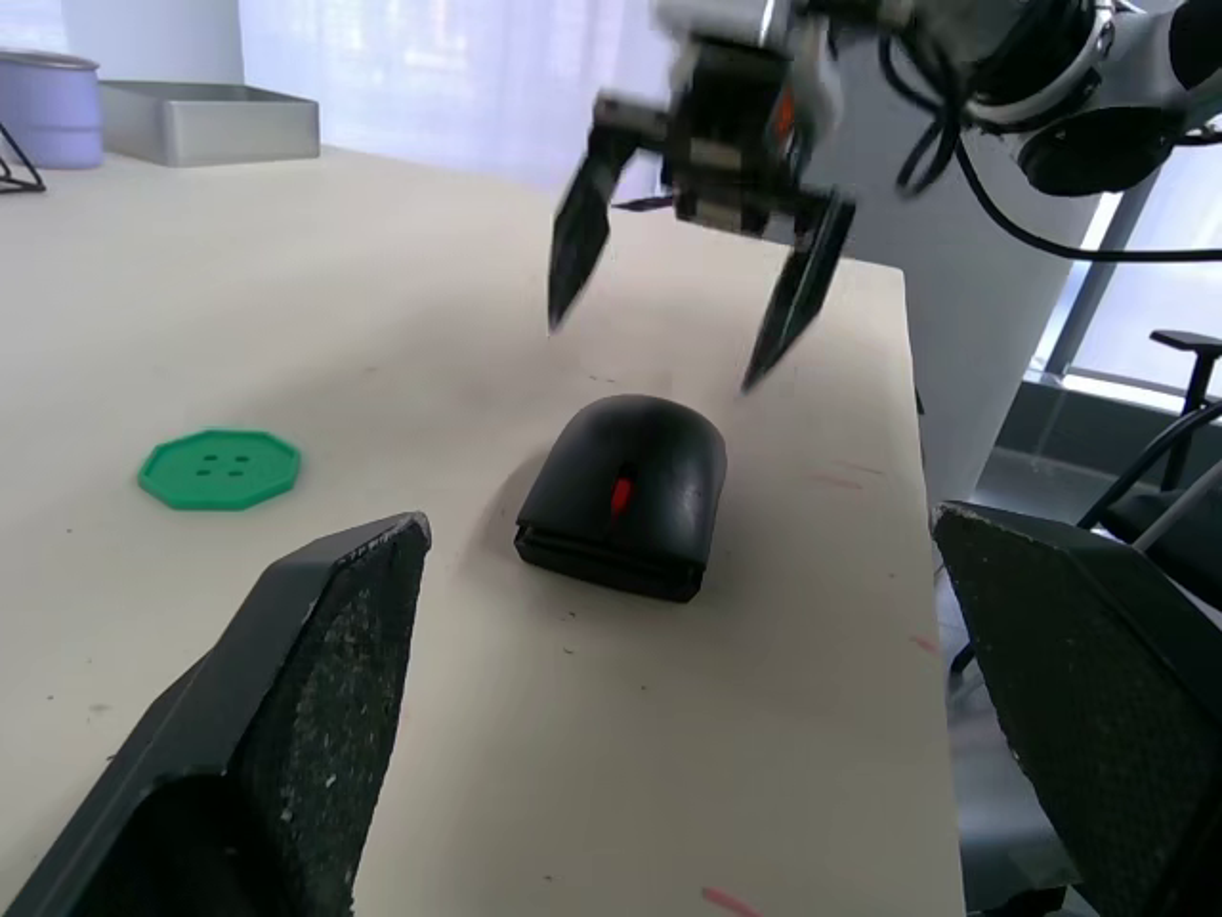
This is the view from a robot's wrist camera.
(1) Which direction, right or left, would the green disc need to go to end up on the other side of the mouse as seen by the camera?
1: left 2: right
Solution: 2
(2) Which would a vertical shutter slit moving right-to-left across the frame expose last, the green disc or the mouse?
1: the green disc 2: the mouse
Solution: 1
